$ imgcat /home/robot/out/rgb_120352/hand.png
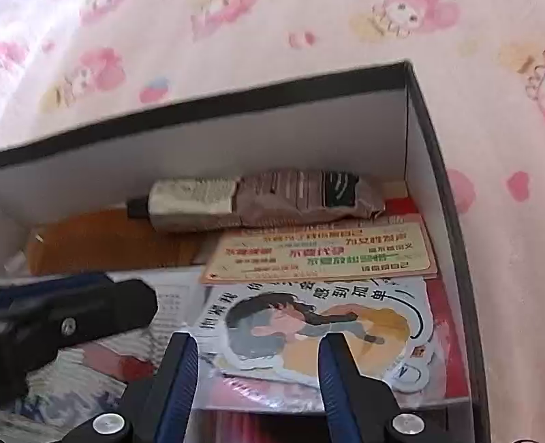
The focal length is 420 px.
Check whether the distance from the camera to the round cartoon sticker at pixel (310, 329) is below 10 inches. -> Yes
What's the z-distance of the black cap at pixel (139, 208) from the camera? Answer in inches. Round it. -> Looks like 10 inches.
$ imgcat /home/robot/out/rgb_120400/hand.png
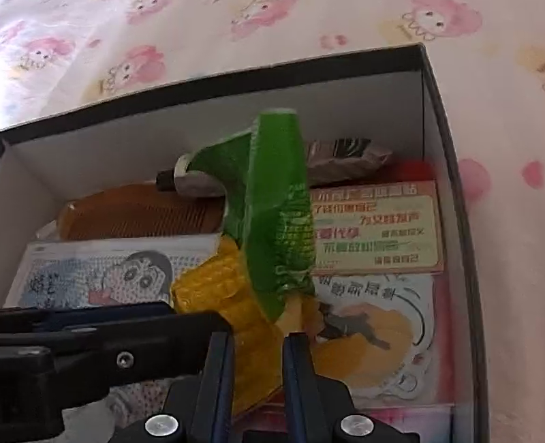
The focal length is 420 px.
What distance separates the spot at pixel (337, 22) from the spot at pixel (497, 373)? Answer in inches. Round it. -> About 13 inches, straight-line.
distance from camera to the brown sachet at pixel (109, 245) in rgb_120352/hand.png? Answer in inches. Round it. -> Looks like 10 inches.
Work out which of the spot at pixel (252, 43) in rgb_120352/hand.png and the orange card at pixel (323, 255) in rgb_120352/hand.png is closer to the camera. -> The orange card at pixel (323, 255) in rgb_120352/hand.png is the nearer one.
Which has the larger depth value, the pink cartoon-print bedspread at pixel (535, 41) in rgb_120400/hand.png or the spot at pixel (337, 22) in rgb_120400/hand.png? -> Looks like the spot at pixel (337, 22) in rgb_120400/hand.png.
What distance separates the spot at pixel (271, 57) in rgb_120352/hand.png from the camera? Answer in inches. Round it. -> Somewhere near 13 inches.
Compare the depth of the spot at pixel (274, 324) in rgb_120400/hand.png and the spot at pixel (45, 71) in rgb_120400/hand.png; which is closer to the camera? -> The spot at pixel (274, 324) in rgb_120400/hand.png, it seems.
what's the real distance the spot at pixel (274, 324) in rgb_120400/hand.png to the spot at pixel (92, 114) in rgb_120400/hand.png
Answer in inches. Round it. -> roughly 7 inches
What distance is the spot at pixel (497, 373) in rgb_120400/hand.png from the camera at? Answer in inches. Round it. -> About 7 inches.
